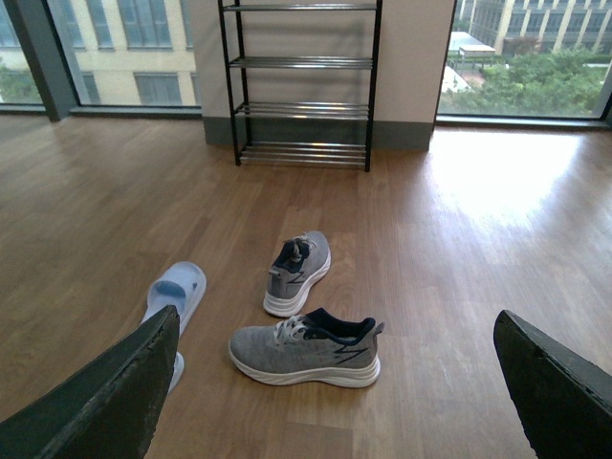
### Taking point (114, 358) as the closer one, how much farther is point (118, 212), in centimeters? A rough figure will do. Format: JSON
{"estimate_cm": 108}

### Taking point (570, 312) as the closer one, how much farther is point (486, 149), in centimeters? A rough figure will do. Format: JSON
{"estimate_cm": 77}

### I'm wondering how far point (178, 197) is from point (198, 220). Answer in centimeters. A rough figure will do. Format: JSON
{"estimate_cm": 18}

